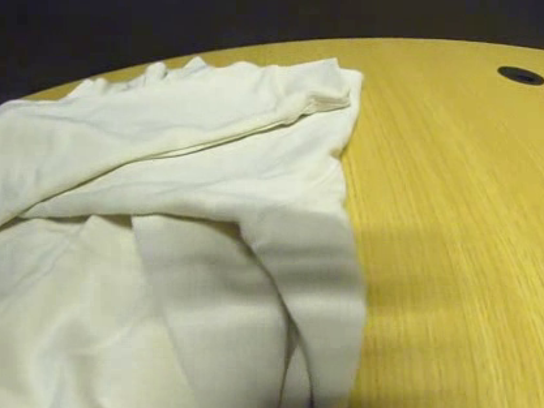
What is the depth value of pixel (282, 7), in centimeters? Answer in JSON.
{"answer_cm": 48.6}
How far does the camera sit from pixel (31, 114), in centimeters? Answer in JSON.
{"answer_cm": 33.2}
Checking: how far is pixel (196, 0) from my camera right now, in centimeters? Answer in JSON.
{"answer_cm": 46.9}
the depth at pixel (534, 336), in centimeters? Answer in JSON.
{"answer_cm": 15.9}
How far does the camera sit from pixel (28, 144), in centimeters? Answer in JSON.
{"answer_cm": 30.7}
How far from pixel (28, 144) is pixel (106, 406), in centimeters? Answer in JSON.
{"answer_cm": 25.8}
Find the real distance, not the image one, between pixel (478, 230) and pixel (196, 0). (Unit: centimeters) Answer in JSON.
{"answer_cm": 45.0}
